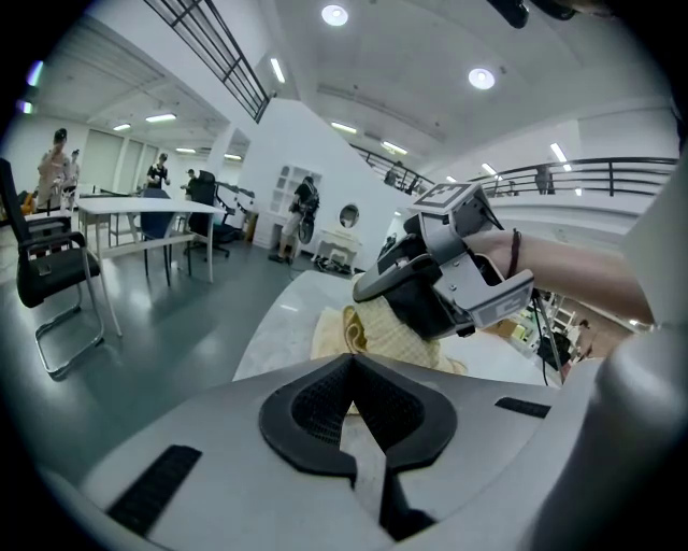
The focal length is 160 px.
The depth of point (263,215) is 3.06 m.
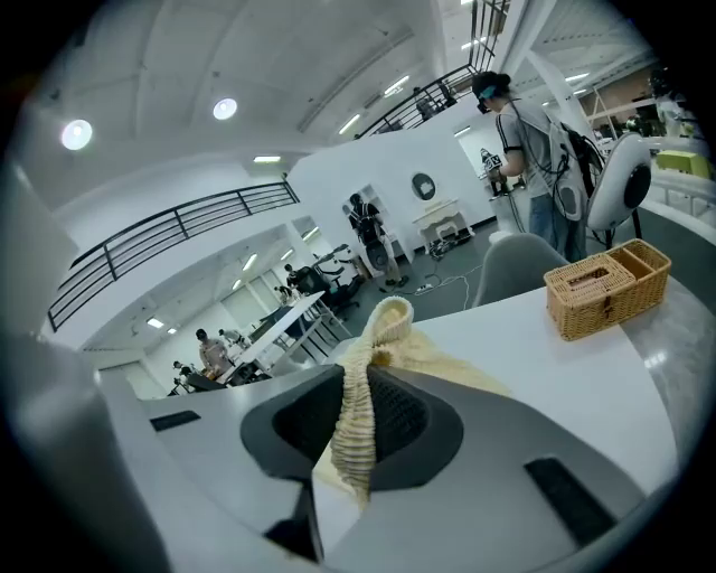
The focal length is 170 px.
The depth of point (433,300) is 1.93 m.
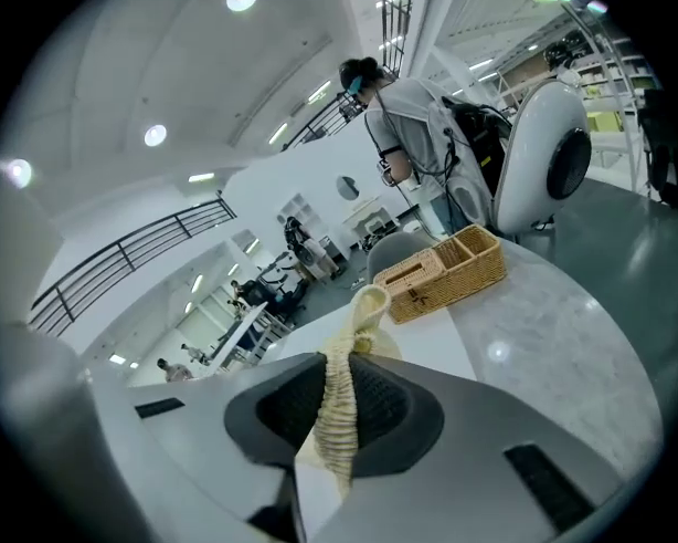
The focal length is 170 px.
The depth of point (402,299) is 0.37 m.
